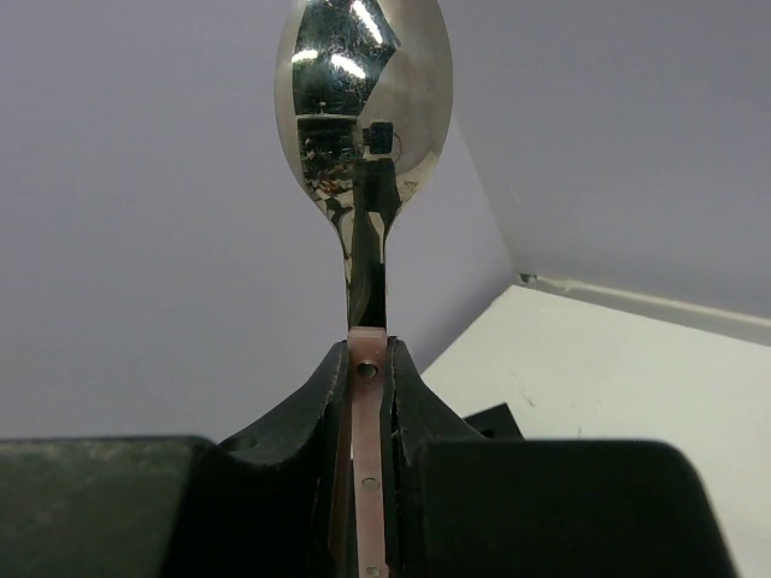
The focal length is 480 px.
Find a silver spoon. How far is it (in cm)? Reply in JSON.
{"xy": [365, 65], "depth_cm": 10.2}
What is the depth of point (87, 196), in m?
0.34
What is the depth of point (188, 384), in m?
0.40
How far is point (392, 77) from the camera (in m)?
0.10
